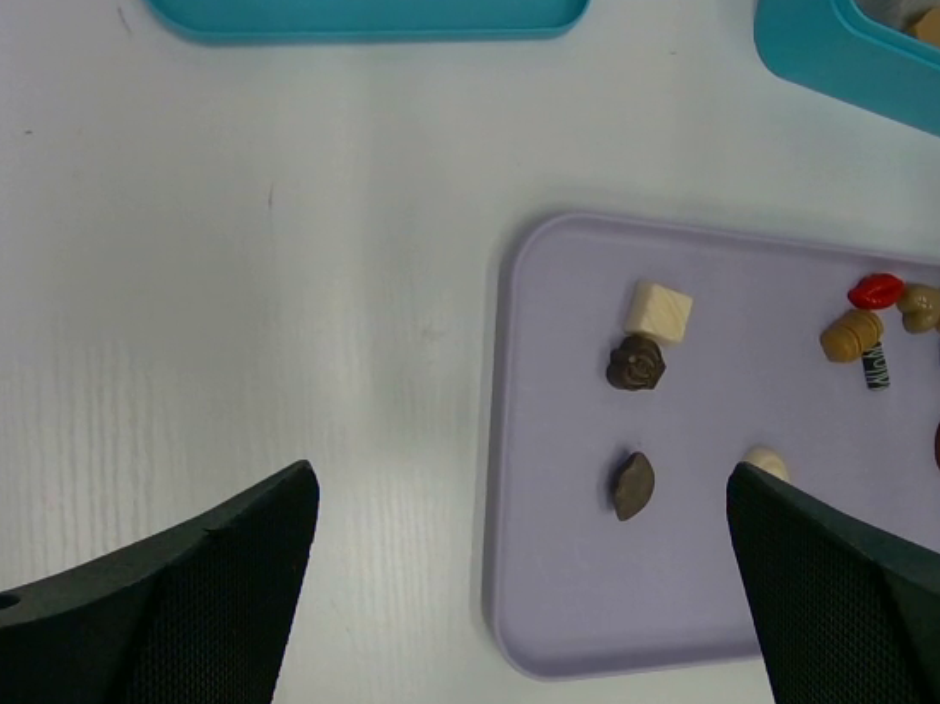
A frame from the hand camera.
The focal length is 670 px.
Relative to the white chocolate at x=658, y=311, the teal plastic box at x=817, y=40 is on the right in the image.
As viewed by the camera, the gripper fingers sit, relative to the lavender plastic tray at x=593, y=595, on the left.
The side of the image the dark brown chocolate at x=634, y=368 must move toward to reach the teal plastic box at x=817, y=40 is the right.
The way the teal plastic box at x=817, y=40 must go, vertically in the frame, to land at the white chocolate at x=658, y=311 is down.
